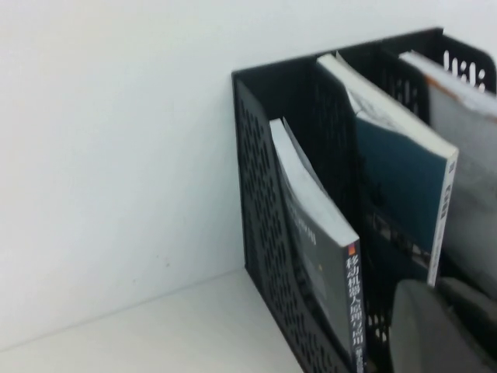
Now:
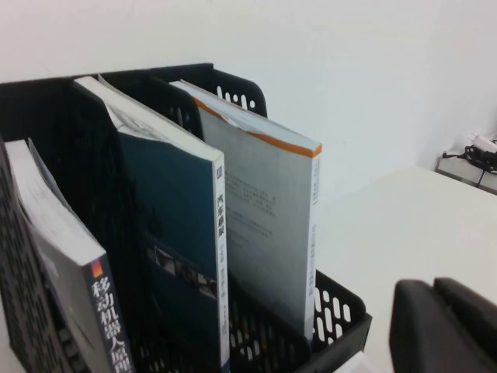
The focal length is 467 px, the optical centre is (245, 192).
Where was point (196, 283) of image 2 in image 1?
[410, 251]
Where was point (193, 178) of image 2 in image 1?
[426, 168]
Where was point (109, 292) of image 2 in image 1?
[356, 265]
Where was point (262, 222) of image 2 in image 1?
[480, 199]
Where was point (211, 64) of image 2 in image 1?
[441, 29]
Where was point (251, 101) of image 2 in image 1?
[481, 70]
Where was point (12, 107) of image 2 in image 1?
[266, 85]
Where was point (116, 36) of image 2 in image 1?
[354, 12]
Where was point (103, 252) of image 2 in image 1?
[357, 238]
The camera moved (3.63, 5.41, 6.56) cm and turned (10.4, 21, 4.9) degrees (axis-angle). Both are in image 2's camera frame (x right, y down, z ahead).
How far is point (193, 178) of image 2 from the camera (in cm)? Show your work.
Match in image 1: (426, 168)
Lens distortion: small
Without the rotation = (426, 168) rotated by (-10.4, -21, -4.9) degrees = (248, 245)
Parallax in y = 245 - 178 = 67 px
Pixels from centre = 245 - 192 = 53 px
Depth = (focal length × move down - pixels from centre × move ahead) / parallax = (467 × 5.41 - 53 × 6.56) / 67 = (2526.47 - 347.68) / 67 = 2178.79 / 67 = 32.5 cm
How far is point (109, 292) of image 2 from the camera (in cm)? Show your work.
Match in image 1: (356, 265)
Lens distortion: small
Without the rotation = (356, 265) rotated by (-10.4, -21, -4.9) degrees = (193, 351)
Parallax in x = 193 - 109 = 84 px
Pixels from centre = 193 - 245 = -52 px
Depth = (focal length × move right - pixels from centre × move ahead) / parallax = (467 × 3.63 - (-52) × 6.56) / 84 = (1695.21 - (-341.12)) / 84 = 2036.33 / 84 = 24.2 cm
